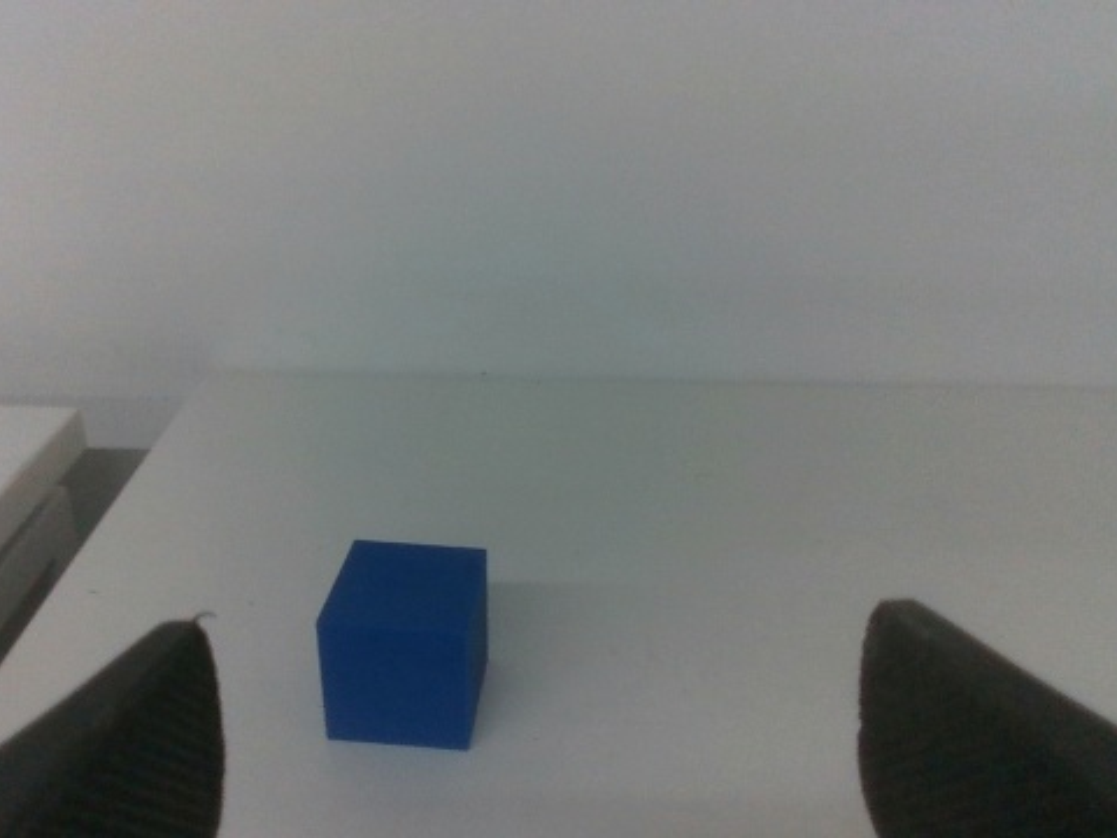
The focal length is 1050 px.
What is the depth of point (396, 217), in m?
0.61
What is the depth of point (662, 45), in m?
0.56
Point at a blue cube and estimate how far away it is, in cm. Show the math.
Location: (401, 641)
Endpoints: (395, 743), (409, 543)
Apparent size = sqrt((409 - 395)**2 + (743 - 543)**2) = 200 px
Physical size ~ 6.9 cm
Distance from the camera = focal length * physical size / apparent size = 1050 * 6.9 / 200 = 36.2 cm
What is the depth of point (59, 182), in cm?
60.6
